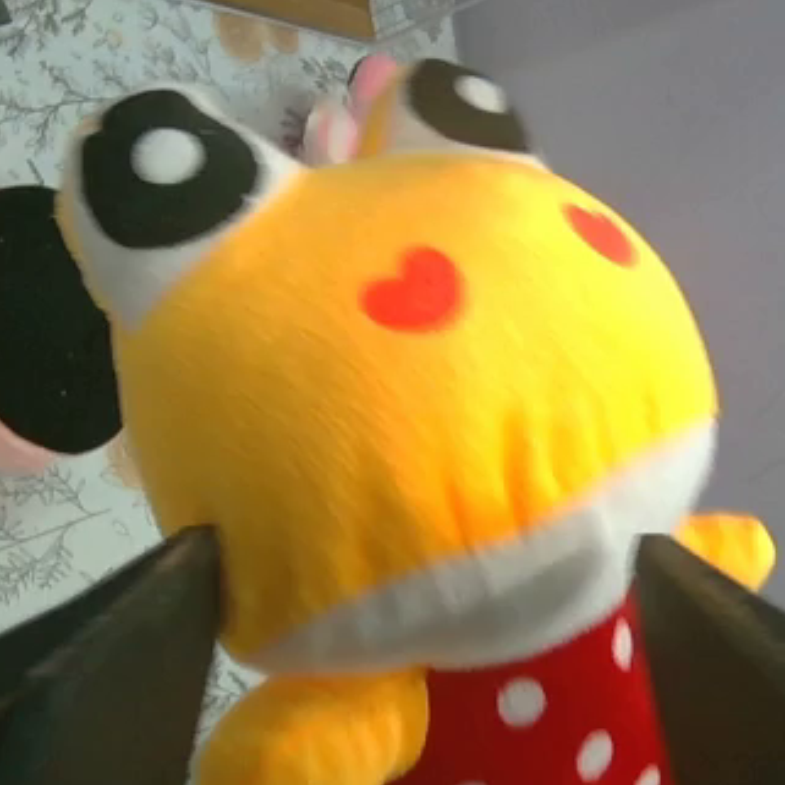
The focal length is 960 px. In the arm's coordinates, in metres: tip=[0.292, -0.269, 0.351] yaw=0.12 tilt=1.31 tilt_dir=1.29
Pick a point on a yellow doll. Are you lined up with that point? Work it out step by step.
Yellow doll: at (414, 368)
Where the gripper would land if lowered straight down: (426, 552)
Gap right in the picture ≈ -0.024 m
Gap up in the picture ≈ 0.021 m
Picture right, in the arm's axes = (cos(yaw), sin(yaw)) = (cos(0.12), sin(0.12)) = (0.993, 0.120)
Picture up, in the arm's axes = (-sin(yaw), cos(yaw)) = (-0.120, 0.993)
Move = gap right × picture right + gap up × picture up = -0.024 × (0.993, 0.120) + 0.021 × (-0.120, 0.993) = (-0.026, 0.018) m
New position = tip + move = (0.292, -0.269) + (-0.026, 0.018) = (0.266, -0.251) m
Length of the move = √((-0.026)² + 0.018²) = 0.032 m
Lined up (within 0.02 m)? 0.032 ≥ 0.02, so no
